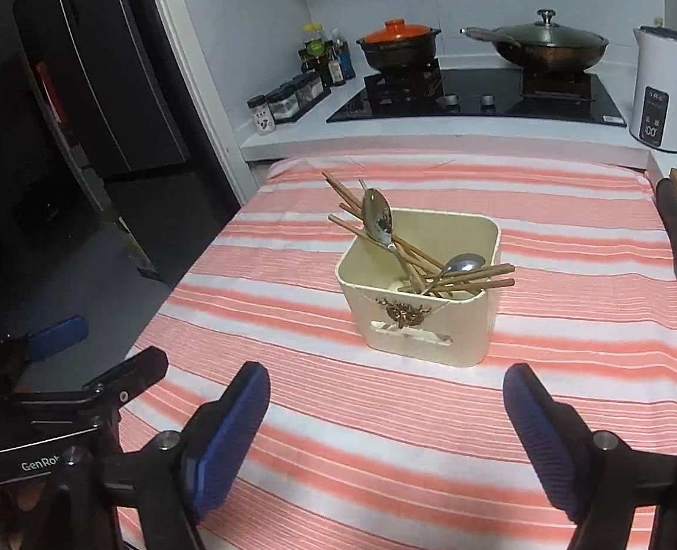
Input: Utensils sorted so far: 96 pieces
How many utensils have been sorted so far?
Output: So far, 96 pieces have been sorted.
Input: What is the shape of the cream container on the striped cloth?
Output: The container is roughly rectangular with rounded corners.
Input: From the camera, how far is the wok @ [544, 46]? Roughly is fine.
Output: roughly 584 millimetres
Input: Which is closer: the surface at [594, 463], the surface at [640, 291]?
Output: the surface at [594, 463]
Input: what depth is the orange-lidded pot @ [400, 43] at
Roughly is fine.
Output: roughly 800 millimetres
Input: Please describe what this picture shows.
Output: The picture shows a kitchen in which a cream container of chopsticks and spoons stands on a striped cloth between dark gripper fingers, with a cooktop holding cookware in the background.
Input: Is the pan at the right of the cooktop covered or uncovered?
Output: Covered with a lid.
